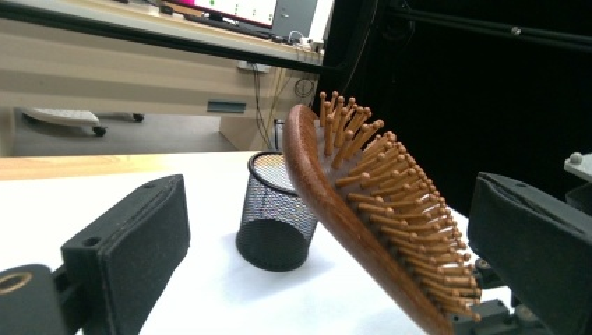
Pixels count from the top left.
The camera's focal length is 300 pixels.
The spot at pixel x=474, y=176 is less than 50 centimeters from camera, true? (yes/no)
no

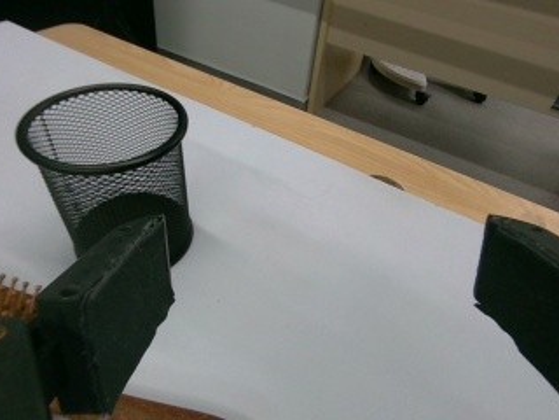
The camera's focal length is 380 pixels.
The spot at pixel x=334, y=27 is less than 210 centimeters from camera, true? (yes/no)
yes

